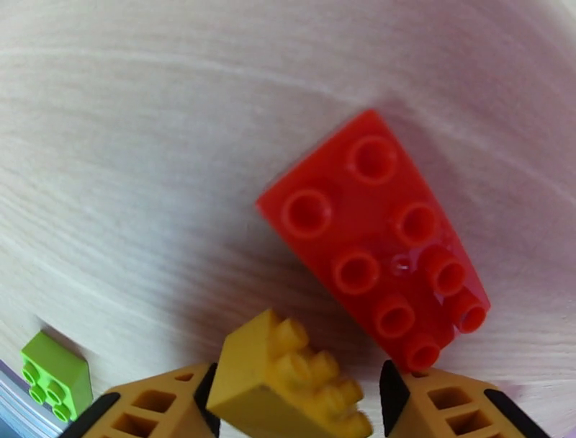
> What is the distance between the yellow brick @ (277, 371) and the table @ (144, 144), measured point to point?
2.7 inches
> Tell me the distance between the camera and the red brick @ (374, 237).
2.5 inches
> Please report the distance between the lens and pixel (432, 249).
2.6 inches
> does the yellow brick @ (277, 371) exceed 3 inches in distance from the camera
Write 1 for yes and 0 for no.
0
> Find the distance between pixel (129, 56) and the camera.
2.6 inches
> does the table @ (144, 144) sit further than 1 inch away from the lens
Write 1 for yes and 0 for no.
1
